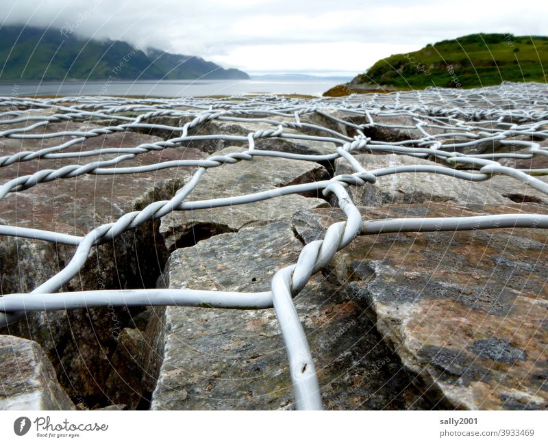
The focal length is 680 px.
(1) Need depth of the rock at x=256, y=338 from the camera.
A: 18.4 cm
B: 7.9 cm
C: 12.0 cm
Solution: A
